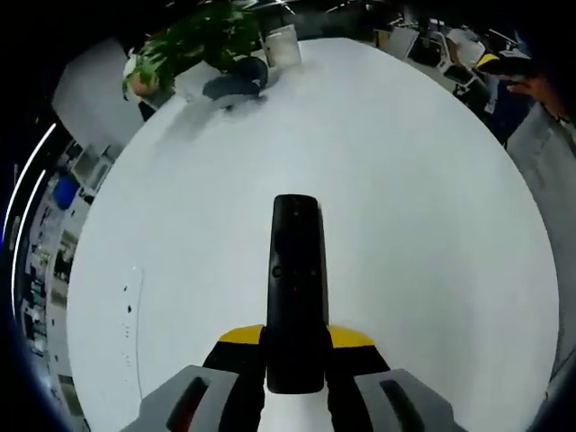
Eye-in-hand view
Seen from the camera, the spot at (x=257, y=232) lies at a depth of 17.0 cm.
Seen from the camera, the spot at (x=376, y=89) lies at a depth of 26.3 cm.
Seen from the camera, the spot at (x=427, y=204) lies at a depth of 14.7 cm.
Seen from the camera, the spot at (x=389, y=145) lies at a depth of 18.8 cm.
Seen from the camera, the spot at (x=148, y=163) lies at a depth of 31.3 cm.
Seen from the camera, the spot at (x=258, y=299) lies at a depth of 14.3 cm.
